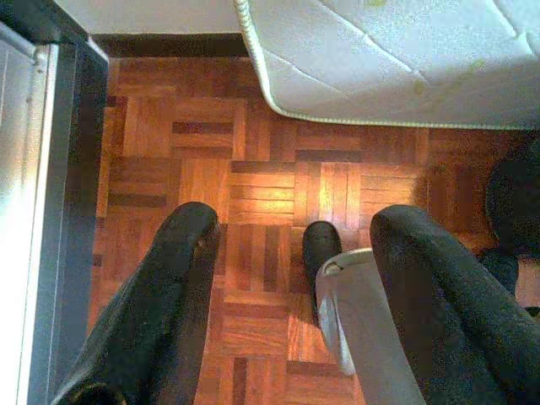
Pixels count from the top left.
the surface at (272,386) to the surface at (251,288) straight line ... 189 millimeters
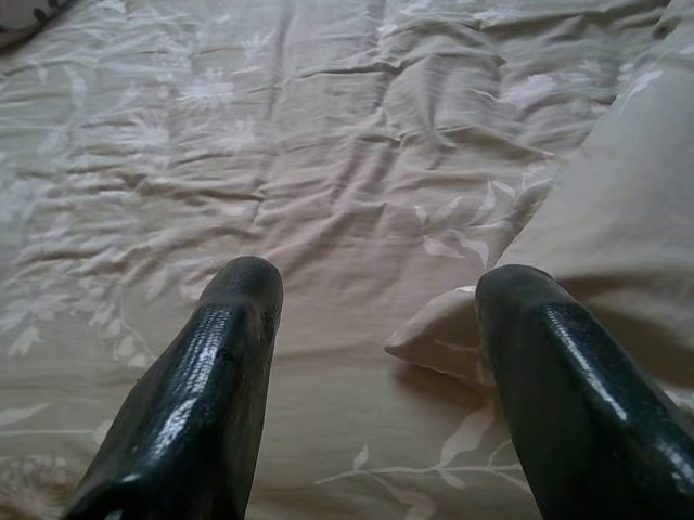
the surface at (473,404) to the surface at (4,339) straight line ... 448 millimeters
